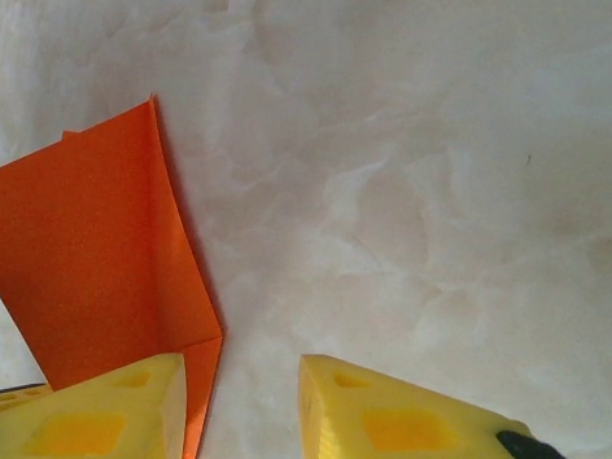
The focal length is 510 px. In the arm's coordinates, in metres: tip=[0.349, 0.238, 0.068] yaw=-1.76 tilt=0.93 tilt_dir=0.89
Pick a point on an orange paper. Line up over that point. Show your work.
Orange paper: pixel (74, 230)
Going straight down, the gripper lands at: (411, 315)
Offset right in the picture ≈ -0.132 m
Offset up in the picture ≈ 0.011 m
Picture right, in the arm's axes = (cos(yaw), sin(yaw)) = (cos(-1.76), sin(-1.76)) = (-0.188, -0.982)
Picture up, in the arm's axes = (-sin(yaw), cos(yaw)) = (0.982, -0.188)
Move = offset right × picture right + offset up × picture up = -0.132 × (-0.188, -0.982) + 0.011 × (0.982, -0.188) = (0.036, 0.128) m
Target = tip + move = (0.349, 0.238) + (0.036, 0.128) = (0.385, 0.366) m
Distance to move = √(0.036² + 0.128²) = 0.133 m
Lined up to begin with (within 0.02 m)? 0.133 ≥ 0.02, so no
